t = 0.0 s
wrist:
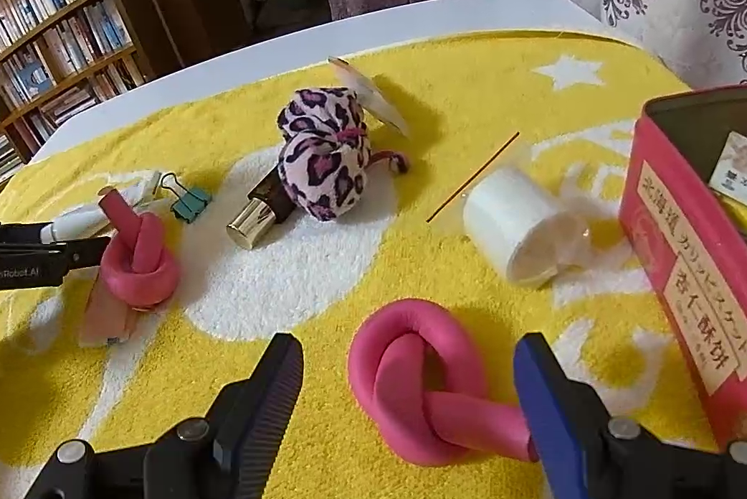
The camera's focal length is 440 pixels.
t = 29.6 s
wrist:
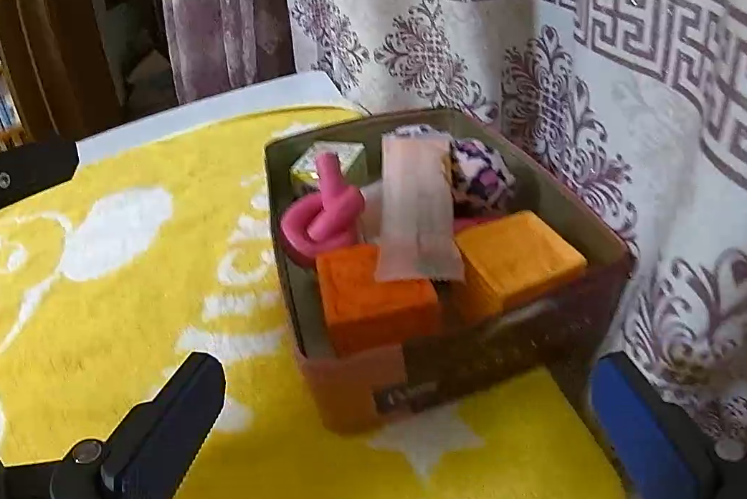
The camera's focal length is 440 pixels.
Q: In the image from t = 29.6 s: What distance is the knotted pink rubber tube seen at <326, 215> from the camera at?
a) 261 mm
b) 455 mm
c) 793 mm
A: a
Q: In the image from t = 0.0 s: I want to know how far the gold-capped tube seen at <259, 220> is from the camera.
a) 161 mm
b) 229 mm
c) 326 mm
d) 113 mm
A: b
